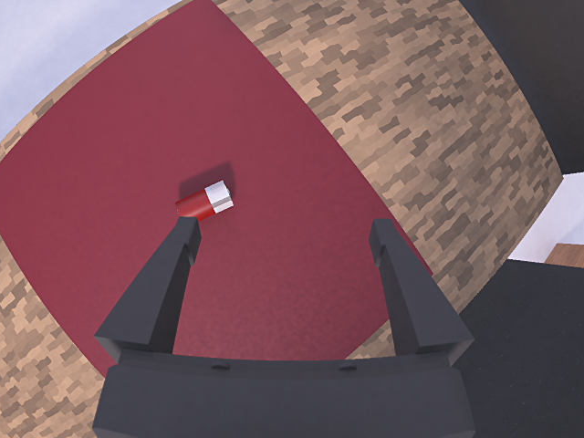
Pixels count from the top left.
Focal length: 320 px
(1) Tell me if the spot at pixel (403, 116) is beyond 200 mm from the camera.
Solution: Yes.
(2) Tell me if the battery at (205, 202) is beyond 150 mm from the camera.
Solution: Yes.
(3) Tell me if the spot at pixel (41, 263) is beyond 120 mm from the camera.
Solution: Yes.
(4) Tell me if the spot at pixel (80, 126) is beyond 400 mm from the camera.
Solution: No.
